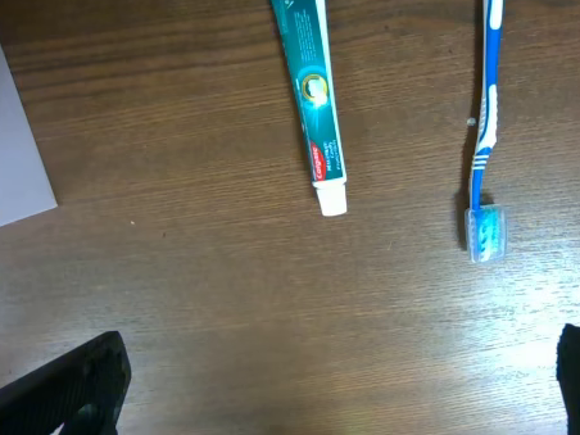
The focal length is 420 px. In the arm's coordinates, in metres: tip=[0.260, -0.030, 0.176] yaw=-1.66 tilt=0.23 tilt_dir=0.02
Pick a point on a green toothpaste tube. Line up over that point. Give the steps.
Green toothpaste tube: pixel (307, 58)
Where the gripper would land: (335, 204)
Gap right in the picture ≈ -0.017 m
Gap up in the picture ≈ 0.087 m
Picture right, in the arm's axes = (cos(yaw), sin(yaw)) = (cos(-1.66), sin(-1.66)) = (-0.089, -0.996)
Picture up, in the arm's axes = (-sin(yaw), cos(yaw)) = (0.996, -0.089)
Move = gap right · picture right + gap up · picture up = -0.017 · (-0.089, -0.996) + 0.087 · (0.996, -0.089) = (0.088, 0.009) m
Target = tip + move = (0.260, -0.030) + (0.088, 0.009) = (0.348, -0.021) m
Distance to move = √(0.088² + 0.009²) = 0.088 m
Lined up before moving (within 0.02 m)? 0.088 ≥ 0.02, so no
